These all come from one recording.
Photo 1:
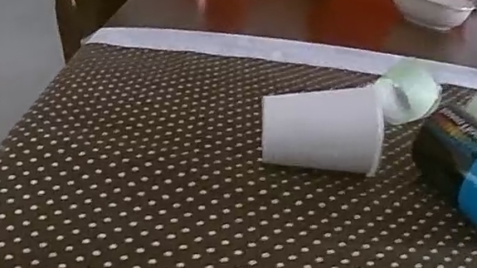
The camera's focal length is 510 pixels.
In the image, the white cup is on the right.
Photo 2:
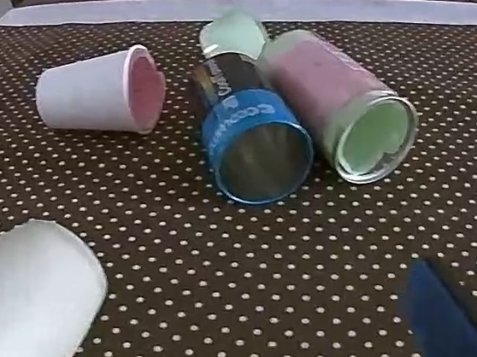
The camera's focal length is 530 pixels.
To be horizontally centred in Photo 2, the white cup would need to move right.
